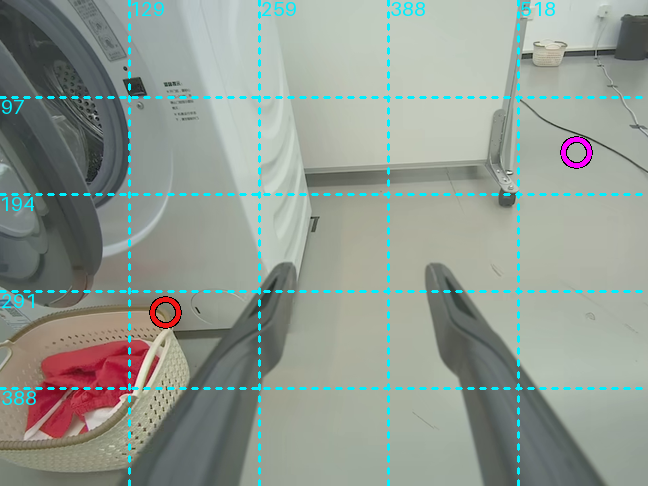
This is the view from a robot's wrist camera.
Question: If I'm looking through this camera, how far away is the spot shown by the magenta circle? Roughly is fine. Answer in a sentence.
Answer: The distance between the camera and the spot shown by the magenta circle comes out to 45 inches.

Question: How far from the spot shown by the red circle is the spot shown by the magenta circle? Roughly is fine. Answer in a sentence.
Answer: The distance separating the spot shown by the magenta circle and the spot shown by the red circle is roughly 55 inches.

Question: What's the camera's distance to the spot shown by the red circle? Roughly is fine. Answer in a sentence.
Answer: In this image, the depth of the spot shown by the red circle is roughly 21 inches.

